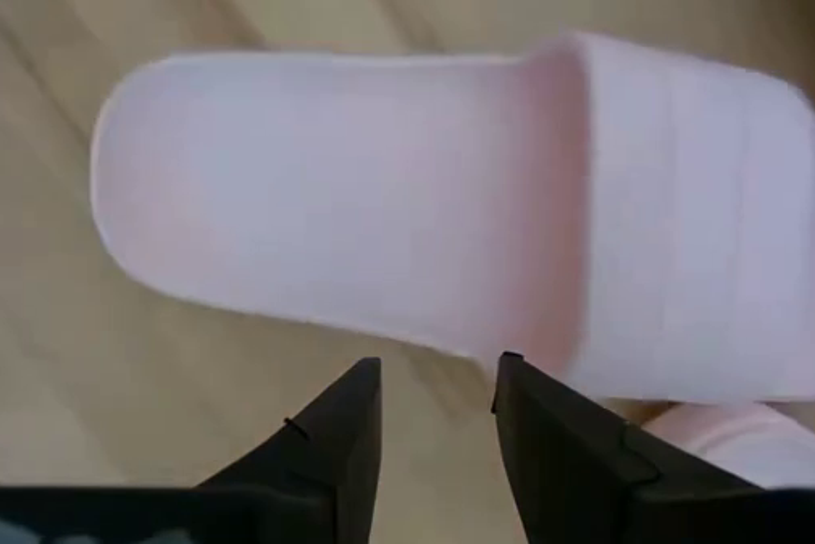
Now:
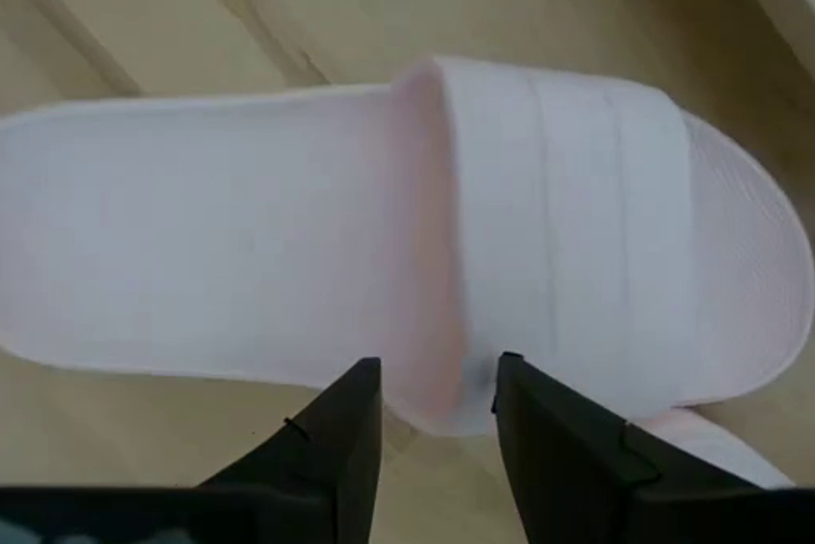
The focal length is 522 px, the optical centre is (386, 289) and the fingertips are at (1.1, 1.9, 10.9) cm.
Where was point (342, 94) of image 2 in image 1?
[478, 62]
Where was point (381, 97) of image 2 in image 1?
[516, 70]
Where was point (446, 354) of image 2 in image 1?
[559, 321]
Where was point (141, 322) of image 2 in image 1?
[264, 264]
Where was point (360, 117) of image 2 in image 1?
[493, 86]
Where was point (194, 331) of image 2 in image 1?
[312, 278]
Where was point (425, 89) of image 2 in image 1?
[562, 65]
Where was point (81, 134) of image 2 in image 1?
[226, 80]
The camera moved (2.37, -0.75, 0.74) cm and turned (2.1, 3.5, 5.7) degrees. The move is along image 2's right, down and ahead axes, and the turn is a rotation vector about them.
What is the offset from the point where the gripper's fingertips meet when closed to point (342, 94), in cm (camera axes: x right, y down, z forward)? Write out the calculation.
Same point in image 1: (478, 62)
Lens distortion: small
Corrected for the turn = (478, 62) rotated by (-2.1, -3.5, -5.7) degrees = (423, 80)
Shift in x = 423 - 342 = 81 px
Pixels from centre = 423 - 386 = 37 px
Depth = (focal length · move right - pixels from centre · move ahead) / shift = (522 · 2.37 - 37 · 0.74) / 81 = (1237.14 - 27.38) / 81 = 1209.76 / 81 = 14.9 cm
Right of the camera = (x - centre x) · depth / focal length = (342 - 386) · 14.9 / 522 = -1.3 cm
Down from the camera = (y - centre y) · depth / focal length = (94 - 289) · 14.9 / 522 = -5.6 cm
Offset = (right, down, depth) - fingertips = (-1.3, -5.6, 14.9) - (1.1, 1.9, 10.9) = (-2.4, -7.5, 4.0) cm
Between the fingers? no
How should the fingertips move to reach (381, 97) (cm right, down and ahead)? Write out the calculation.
Same point in image 1: (516, 70)
Lens distortion: small
Corrected for the turn = (516, 70) rotated by (-2.1, -3.5, -5.7) degrees = (460, 85)
Shift in x = 460 - 381 = 79 px
Pixels from centre = 460 - 386 = 74 px
Depth = (focal length · move right - pixels from centre · move ahead) / shift = (522 · 2.37 - 74 · 0.74) / 79 = (1237.14 - 54.76) / 79 = 1182.38 / 79 = 15.0 cm
Right of the camera = (x - centre x) · depth / focal length = (381 - 386) · 15.0 / 522 = -0.1 cm
Down from the camera = (y - centre y) · depth / focal length = (97 - 289) · 15.0 / 522 = -5.5 cm
Offset = (right, down, depth) - fingertips = (-0.1, -5.5, 15.0) - (1.1, 1.9, 10.9) = (-1.2, -7.4, 4.1) cm
Between the fingers? no
